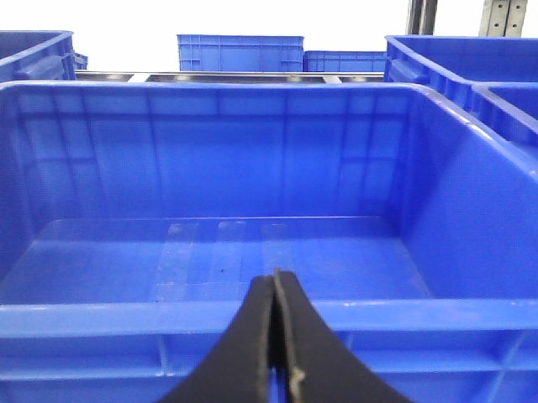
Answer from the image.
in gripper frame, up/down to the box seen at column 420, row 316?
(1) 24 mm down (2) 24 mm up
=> 1
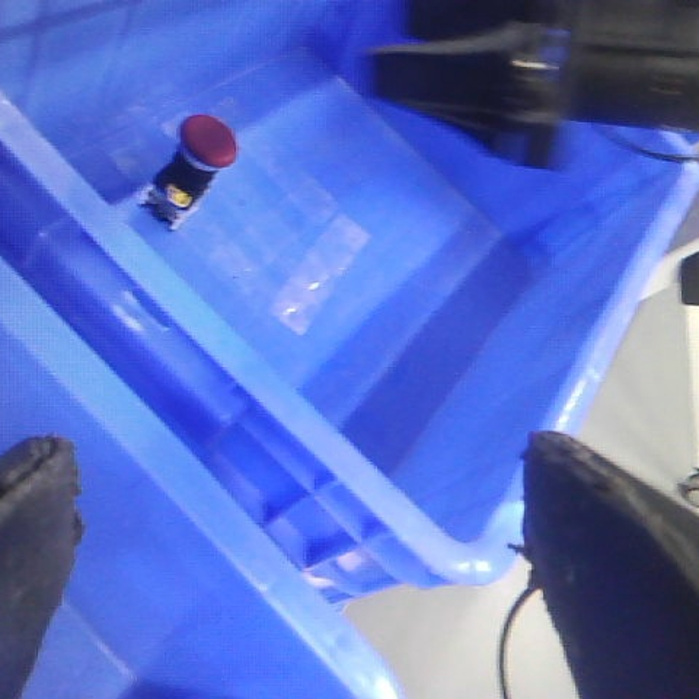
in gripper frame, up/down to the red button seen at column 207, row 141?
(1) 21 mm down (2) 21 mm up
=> 2
